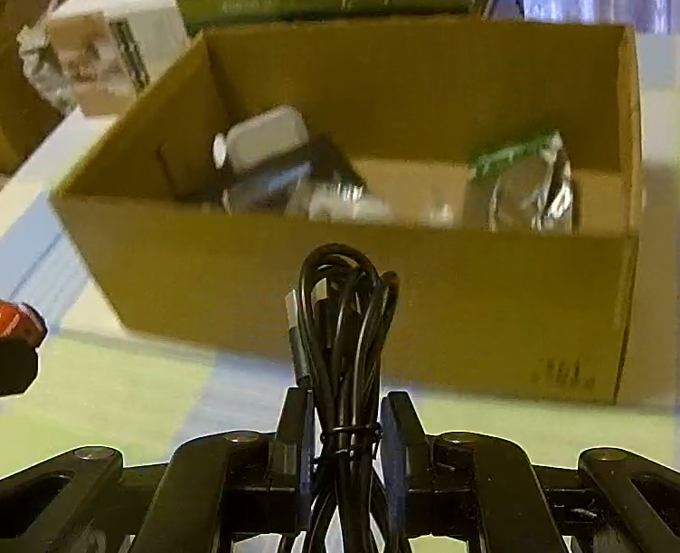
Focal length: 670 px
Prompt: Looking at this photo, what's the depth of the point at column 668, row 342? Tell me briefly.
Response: 376 mm from the camera.

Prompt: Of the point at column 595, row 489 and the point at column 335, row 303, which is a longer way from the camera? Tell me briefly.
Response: The farther one is the point at column 335, row 303.

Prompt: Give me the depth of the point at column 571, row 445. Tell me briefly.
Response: It's about 347 mm away.

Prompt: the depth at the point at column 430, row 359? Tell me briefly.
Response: The point at column 430, row 359 sits about 374 mm away.

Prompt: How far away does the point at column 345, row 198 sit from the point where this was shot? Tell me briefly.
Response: About 451 mm from the camera.

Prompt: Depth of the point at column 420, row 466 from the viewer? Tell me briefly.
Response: Maybe 101 mm.

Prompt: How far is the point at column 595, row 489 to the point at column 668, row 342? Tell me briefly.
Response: About 337 mm apart.

